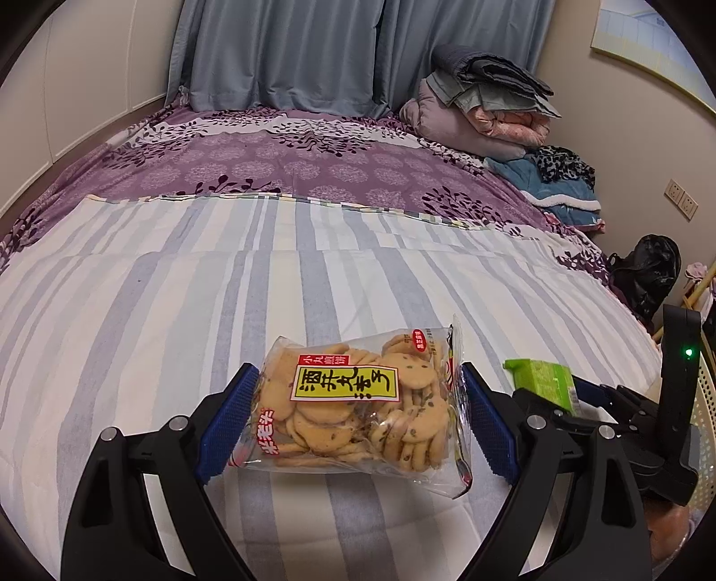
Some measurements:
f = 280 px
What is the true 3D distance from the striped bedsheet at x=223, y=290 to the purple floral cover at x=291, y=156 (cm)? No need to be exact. 53 centimeters
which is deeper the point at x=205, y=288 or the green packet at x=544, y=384 The point at x=205, y=288
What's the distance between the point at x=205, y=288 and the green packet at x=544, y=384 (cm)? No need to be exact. 30 centimeters
